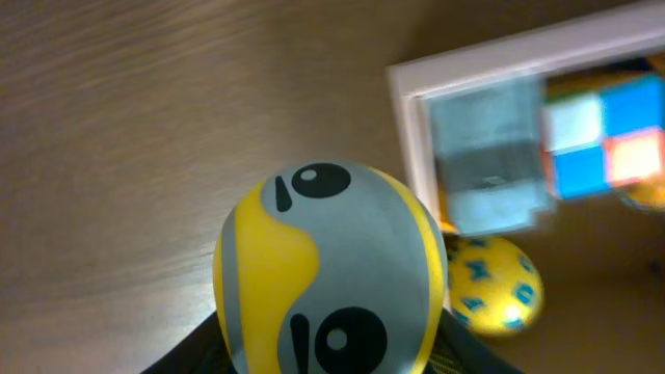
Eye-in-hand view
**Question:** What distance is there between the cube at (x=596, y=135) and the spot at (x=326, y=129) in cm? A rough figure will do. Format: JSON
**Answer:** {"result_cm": 15}

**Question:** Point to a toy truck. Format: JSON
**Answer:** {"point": null}

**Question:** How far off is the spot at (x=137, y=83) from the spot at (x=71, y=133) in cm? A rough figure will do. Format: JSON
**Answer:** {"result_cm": 7}

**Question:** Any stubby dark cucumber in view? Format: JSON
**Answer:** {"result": false}

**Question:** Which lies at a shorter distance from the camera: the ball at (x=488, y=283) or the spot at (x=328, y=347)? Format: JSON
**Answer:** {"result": "spot at (x=328, y=347)"}

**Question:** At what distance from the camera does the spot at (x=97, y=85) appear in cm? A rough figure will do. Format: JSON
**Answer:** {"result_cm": 24}

